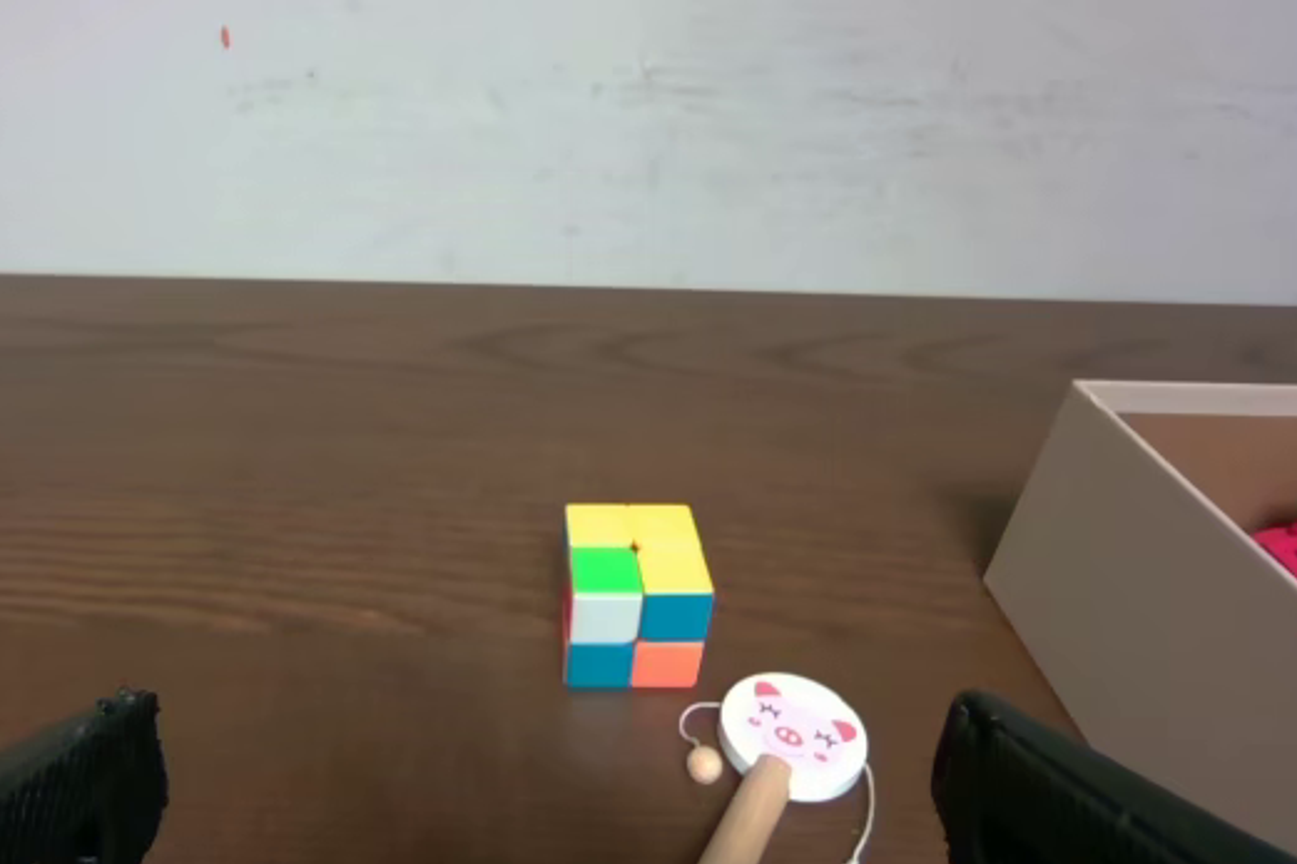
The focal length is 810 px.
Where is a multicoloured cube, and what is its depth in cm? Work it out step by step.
Location: (641, 596)
Edge pixels: (639, 506), (639, 685)
Size in the image = 685 - 506 = 179 px
True size: about 6.7 cm
Distance = focal length * true size / size in the image = 810 * 6.7 / 179 = 30.3 cm
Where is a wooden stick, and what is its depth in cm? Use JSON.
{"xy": [740, 837], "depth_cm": 24.5}
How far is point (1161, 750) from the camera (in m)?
0.25
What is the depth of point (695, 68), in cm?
53.3
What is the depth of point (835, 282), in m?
0.61
